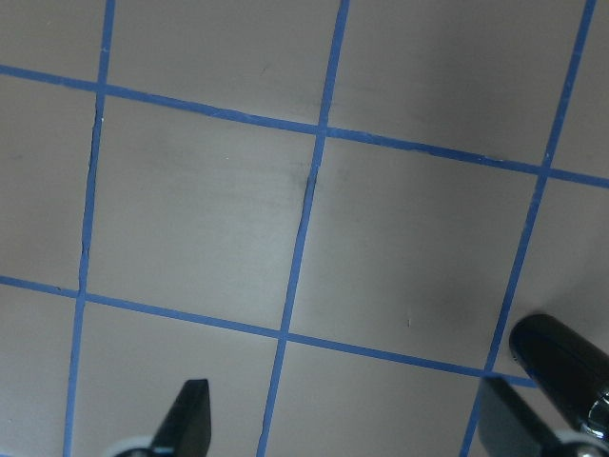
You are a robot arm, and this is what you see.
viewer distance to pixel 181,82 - 46.9 cm
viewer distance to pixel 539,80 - 45.2 cm
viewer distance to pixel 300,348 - 51.6 cm
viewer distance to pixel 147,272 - 50.8 cm
